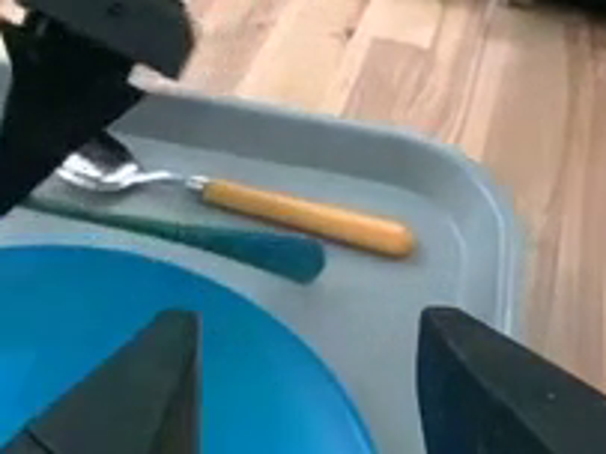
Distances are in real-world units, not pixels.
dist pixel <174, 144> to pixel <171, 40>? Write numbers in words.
One hundred eighty-four millimetres
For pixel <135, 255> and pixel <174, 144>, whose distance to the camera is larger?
Pixel <174, 144>
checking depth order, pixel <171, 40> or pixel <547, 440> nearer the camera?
Pixel <547, 440>
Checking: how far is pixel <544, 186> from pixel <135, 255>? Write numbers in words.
Two hundred seventeen millimetres
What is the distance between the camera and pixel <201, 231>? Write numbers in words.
Four hundred thirty-five millimetres
